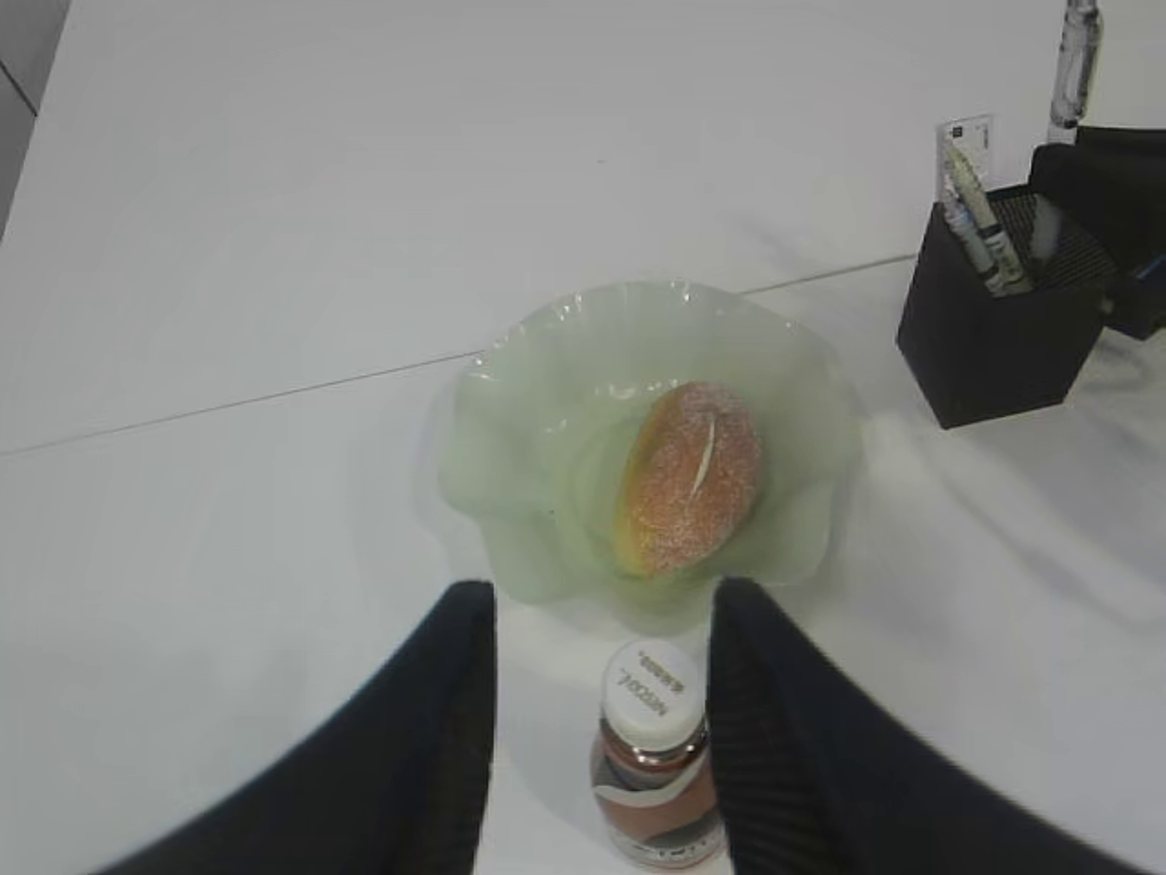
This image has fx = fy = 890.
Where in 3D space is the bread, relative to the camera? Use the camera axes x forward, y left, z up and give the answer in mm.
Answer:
(438, -51, -37)
